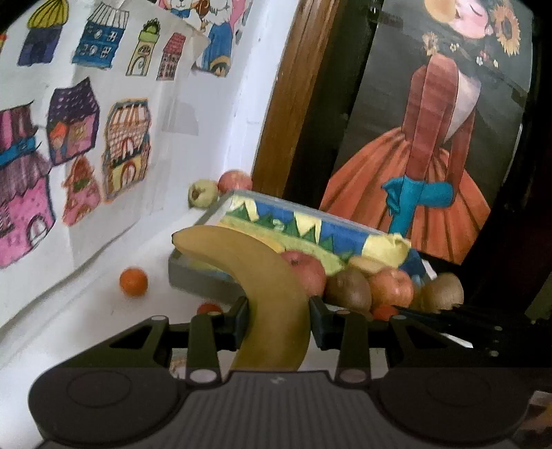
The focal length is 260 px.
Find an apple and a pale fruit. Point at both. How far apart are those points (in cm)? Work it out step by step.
Apple: at (234, 180), depth ≈ 47.8 cm
Pale fruit: at (201, 193), depth ≈ 41.6 cm
Difference in the image plane ≈ 5.9 cm
Depth difference = 47.8 − 41.6 = 6.2 cm
Total distance = √(difference in the image plane² + depth difference²) = √(5.9² + 6.2²) = 8.6 cm
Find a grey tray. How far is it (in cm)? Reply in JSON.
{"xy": [203, 282], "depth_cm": 25.2}
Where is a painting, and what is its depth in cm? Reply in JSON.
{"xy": [431, 138], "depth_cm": 62.6}
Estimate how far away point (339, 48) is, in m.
0.56
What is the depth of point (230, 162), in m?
0.54
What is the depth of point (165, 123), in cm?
27.6
